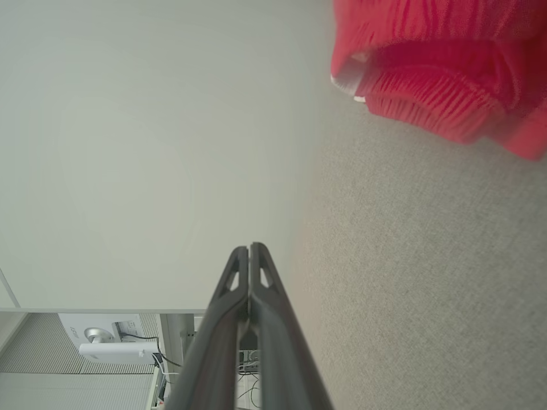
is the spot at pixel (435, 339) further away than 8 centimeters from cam Yes
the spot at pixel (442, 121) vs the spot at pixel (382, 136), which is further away spot at pixel (382, 136)
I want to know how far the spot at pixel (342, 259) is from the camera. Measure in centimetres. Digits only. 28.9
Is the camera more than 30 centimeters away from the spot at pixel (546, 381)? No
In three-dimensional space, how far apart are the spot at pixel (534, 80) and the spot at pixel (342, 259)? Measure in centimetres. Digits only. 20.8
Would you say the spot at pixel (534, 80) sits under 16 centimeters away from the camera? Yes
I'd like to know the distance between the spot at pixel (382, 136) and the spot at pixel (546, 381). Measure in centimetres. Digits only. 16.7
